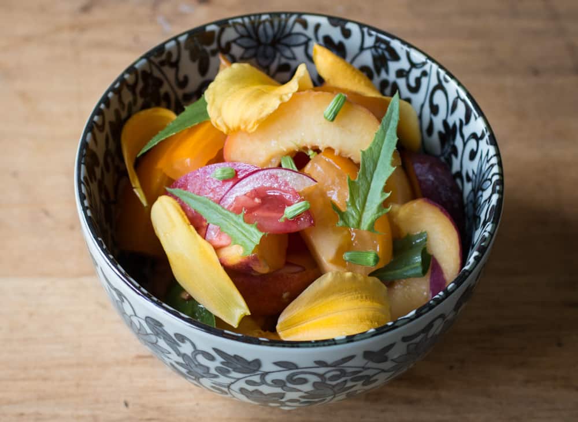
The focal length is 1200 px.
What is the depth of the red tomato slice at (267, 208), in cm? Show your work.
Edge pixels: (204, 236), (311, 213)
Physical size ≈ 3.5 cm
Apparent size = sqrt((311 - 204)^2 + (236 - 213)^2) = 109 px
Depth = focal length * physical size / apparent size = 1200 * 3.5 / 109 = 38.5 cm
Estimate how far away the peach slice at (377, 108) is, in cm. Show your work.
Edge pixels: (323, 85), (420, 149)
Physical size ≈ 4.2 cm
Apparent size = sqrt((420 - 323)^2 + (149 - 85)^2) = 116 px
Depth = focal length * physical size / apparent size = 1200 * 4.2 / 116 = 43.4 cm
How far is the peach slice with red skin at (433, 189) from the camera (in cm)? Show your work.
Edge pixels: (418, 152), (457, 226)
Physical size ≈ 3.0 cm
Apparent size = sqrt((457 - 418)^2 + (226 - 152)^2) = 84 px
Depth = focal length * physical size / apparent size = 1200 * 3.0 / 84 = 42.9 cm
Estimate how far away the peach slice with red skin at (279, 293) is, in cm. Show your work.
Edge pixels: (232, 281), (320, 272)
Physical size ≈ 2.8 cm
Apparent size = sqrt((320 - 232)^2 + (281 - 272)^2) = 88 px
Depth = focal length * physical size / apparent size = 1200 * 2.8 / 88 = 38.2 cm
